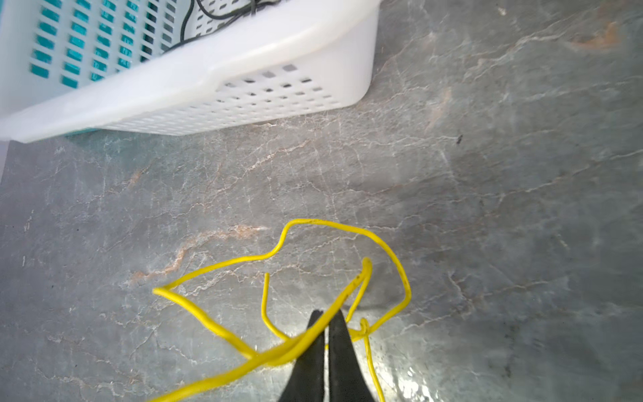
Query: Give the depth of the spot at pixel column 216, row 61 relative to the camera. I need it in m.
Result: approximately 0.064 m
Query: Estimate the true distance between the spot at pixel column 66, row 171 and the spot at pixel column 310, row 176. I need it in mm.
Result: approximately 383 mm
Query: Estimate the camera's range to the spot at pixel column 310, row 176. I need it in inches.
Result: approximately 6.5 in
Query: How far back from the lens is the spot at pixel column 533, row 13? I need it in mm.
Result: approximately 126 mm
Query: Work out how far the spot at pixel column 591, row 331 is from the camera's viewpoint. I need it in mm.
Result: approximately 102 mm
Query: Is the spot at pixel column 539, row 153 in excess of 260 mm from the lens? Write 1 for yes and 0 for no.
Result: 0
